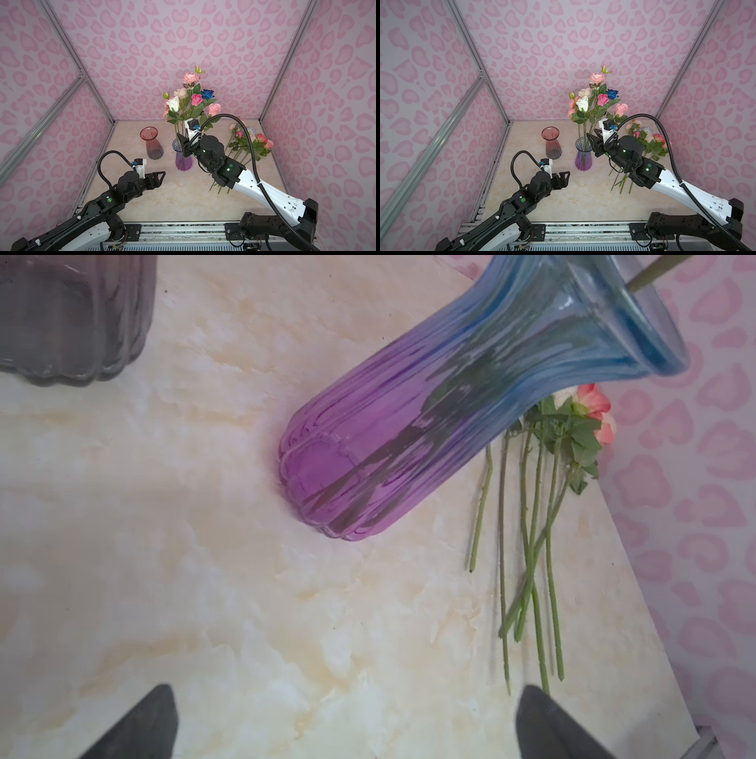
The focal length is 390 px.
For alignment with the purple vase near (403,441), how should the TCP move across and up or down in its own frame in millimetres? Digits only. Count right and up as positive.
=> [37, 11]
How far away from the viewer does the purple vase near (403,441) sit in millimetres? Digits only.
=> 219
